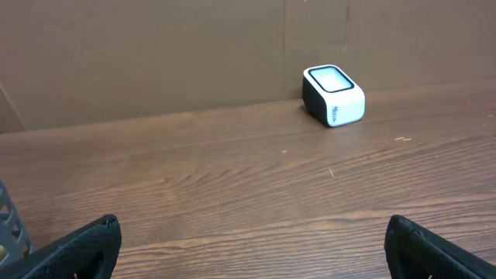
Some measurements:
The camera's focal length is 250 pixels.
claw tip to the grey basket @ column 16, row 242 distance: 26.5 cm
